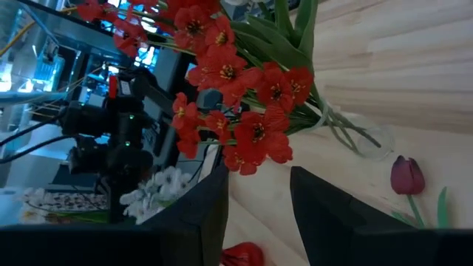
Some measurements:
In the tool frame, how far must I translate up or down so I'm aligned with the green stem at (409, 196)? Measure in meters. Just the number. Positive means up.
-0.12

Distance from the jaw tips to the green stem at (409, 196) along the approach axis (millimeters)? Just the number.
154

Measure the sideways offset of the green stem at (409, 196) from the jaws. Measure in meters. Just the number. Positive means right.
+0.20

